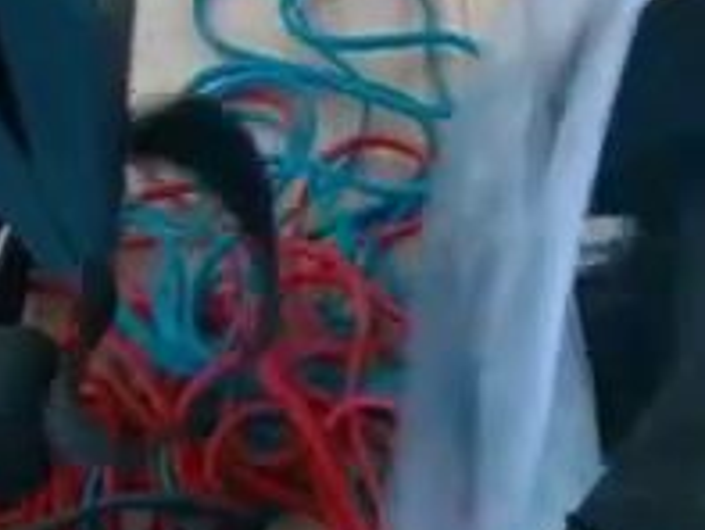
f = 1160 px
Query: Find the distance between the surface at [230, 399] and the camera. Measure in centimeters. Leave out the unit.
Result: 24.2
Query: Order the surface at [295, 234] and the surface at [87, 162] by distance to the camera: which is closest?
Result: surface at [87, 162]
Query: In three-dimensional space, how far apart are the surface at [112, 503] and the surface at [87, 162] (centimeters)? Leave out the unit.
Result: 10.5
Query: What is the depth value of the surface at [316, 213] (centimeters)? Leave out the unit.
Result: 27.5
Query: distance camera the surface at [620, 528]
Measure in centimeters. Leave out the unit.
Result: 7.2
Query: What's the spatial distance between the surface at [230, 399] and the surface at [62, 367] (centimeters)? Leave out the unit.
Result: 3.3
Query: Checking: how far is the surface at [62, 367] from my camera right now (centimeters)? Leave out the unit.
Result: 24.8
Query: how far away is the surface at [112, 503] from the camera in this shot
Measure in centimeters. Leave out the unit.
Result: 23.9
